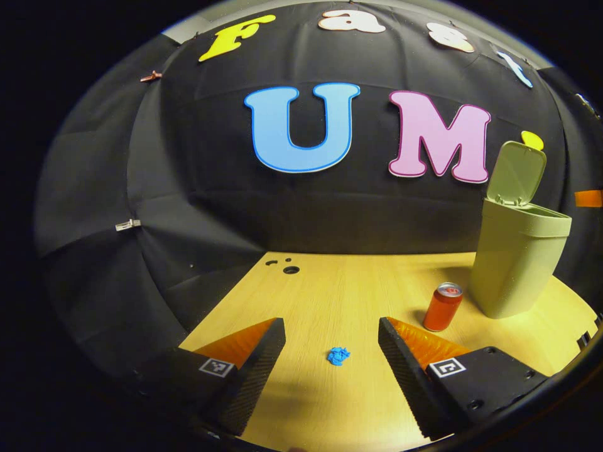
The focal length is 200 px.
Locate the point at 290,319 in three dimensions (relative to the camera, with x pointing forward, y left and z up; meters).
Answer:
(0.406, 0.031, -0.237)

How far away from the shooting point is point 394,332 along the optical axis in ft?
0.36

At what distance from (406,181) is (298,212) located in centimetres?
35.4

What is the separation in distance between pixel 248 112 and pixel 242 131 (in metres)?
0.07

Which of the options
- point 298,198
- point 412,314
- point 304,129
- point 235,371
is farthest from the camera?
point 298,198

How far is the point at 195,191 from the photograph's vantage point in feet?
2.15

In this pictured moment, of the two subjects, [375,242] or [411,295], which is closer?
[411,295]

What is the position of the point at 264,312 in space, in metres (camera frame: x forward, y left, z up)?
(0.430, 0.094, -0.230)

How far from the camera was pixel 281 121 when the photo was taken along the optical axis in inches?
20.10

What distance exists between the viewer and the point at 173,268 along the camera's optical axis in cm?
63.4

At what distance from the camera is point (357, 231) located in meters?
0.64

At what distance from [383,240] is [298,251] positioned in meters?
0.31

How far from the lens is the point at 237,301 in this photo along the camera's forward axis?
473 mm

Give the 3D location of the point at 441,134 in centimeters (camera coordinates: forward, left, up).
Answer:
(43.1, -40.2, 31.7)

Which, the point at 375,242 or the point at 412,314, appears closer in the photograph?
the point at 412,314

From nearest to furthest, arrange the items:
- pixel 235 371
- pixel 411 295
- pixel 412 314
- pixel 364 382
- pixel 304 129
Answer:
pixel 235 371, pixel 364 382, pixel 412 314, pixel 411 295, pixel 304 129

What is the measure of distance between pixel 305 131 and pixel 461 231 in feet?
2.07

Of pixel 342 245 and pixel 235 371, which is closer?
pixel 235 371

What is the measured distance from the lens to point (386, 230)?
0.62 metres

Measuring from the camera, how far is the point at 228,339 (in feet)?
0.36

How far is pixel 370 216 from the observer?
1.980 ft

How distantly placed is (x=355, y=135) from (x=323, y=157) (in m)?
0.12

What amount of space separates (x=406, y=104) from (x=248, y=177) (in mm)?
544
